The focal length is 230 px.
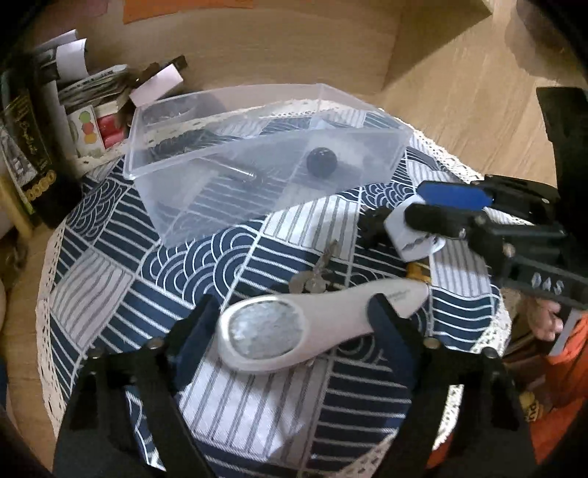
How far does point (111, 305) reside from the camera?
114 millimetres

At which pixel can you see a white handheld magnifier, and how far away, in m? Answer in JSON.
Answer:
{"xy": [294, 327], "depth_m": 0.099}

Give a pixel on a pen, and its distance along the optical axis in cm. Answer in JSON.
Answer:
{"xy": [235, 173], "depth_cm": 13.7}

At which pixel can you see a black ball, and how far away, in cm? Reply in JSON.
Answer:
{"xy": [322, 161], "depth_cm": 17.1}

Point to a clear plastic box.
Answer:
(257,154)

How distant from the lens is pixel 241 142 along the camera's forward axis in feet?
0.405

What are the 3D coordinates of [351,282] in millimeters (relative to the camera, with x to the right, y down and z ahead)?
(42, 33, 159)

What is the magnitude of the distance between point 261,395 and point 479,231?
0.475 ft

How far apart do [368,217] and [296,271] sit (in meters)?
0.092

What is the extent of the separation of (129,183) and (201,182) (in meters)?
0.133

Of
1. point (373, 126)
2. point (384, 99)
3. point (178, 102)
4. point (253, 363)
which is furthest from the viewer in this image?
point (384, 99)

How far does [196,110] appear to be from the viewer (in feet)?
0.746

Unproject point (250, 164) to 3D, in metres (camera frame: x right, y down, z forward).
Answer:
(-0.028, -0.047, 0.138)

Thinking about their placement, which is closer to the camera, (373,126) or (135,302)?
(135,302)

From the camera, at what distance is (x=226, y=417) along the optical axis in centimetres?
8.9

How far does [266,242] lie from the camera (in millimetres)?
171

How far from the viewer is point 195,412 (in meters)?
0.087

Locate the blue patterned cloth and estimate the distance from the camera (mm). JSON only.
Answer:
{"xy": [110, 250], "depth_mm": 142}

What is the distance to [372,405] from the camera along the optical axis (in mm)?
101

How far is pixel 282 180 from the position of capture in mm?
166

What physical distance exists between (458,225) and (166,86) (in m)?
0.336

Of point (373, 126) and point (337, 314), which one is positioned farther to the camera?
point (373, 126)
